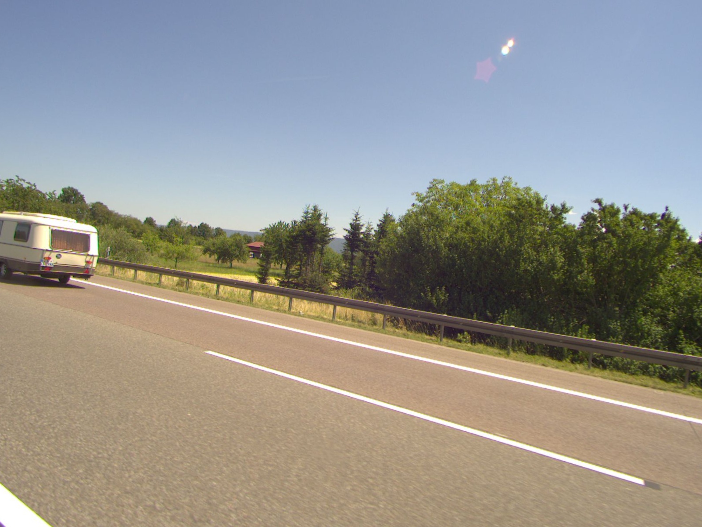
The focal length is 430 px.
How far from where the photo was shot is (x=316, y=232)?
106 ft

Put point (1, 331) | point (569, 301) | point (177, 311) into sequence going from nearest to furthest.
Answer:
point (1, 331) → point (177, 311) → point (569, 301)

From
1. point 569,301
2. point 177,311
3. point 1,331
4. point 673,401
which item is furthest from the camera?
point 569,301

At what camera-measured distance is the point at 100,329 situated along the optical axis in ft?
26.3

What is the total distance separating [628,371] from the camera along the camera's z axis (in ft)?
40.3

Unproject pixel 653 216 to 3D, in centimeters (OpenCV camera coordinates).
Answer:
(961, -144, 1358)

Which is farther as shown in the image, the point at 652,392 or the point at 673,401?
the point at 652,392

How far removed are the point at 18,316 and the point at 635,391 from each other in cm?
1208

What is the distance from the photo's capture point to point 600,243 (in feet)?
45.0

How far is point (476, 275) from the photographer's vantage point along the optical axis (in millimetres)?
15570

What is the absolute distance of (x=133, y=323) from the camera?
9030 mm

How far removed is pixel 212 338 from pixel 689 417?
27.7 feet

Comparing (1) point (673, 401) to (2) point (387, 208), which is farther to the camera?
(2) point (387, 208)

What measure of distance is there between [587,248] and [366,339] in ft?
32.9

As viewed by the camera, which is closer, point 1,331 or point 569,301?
point 1,331

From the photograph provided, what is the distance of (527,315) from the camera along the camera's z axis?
1433cm

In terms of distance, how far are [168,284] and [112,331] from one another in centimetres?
1597

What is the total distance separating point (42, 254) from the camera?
41.5ft

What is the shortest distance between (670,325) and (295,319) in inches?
455

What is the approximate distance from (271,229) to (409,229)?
4769 centimetres

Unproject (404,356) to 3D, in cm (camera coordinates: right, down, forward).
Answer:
(118, 195, 934)

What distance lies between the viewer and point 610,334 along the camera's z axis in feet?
43.3

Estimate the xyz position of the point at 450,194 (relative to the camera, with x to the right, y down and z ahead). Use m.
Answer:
(8.50, -5.65, 36.78)
